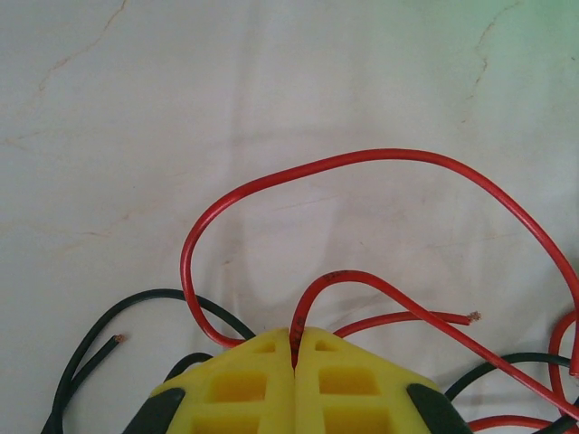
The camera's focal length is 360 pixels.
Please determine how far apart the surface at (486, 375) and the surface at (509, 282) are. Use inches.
Approx. 1.5 inches
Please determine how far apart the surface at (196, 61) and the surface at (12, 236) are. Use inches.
Approx. 3.9 inches
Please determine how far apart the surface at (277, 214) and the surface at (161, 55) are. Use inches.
Approx. 3.3 inches
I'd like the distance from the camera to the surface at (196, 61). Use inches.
Approx. 5.9 inches
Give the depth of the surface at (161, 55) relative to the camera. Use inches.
Approx. 5.9 inches
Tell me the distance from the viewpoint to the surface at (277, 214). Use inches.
Approx. 5.5 inches
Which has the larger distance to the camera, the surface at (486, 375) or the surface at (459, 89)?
The surface at (459, 89)
